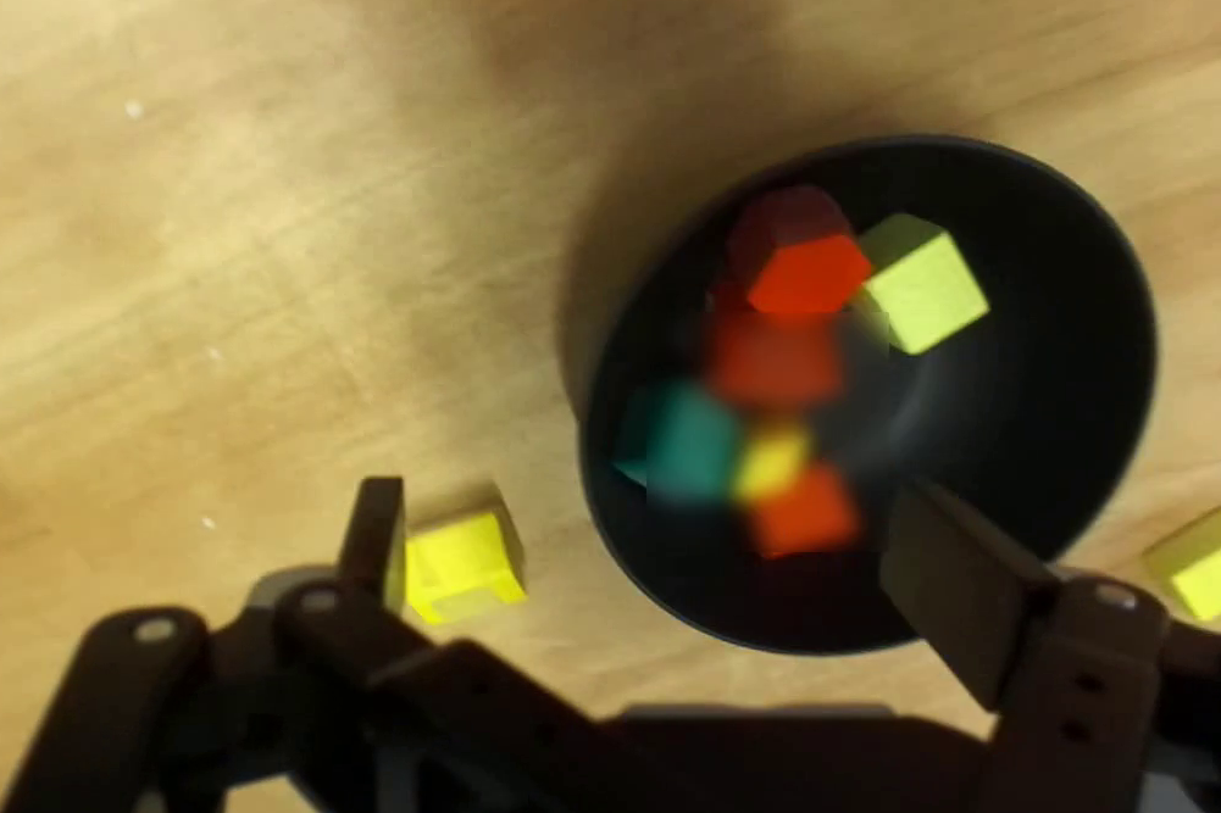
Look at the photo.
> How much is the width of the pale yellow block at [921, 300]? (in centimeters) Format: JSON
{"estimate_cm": 3.6}
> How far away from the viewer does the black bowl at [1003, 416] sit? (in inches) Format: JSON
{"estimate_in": 12.1}
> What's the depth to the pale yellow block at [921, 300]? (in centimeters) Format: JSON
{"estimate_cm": 27.7}
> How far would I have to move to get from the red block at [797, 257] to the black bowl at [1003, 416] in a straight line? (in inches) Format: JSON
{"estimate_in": 4.0}
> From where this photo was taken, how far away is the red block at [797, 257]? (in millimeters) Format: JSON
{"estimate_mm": 269}
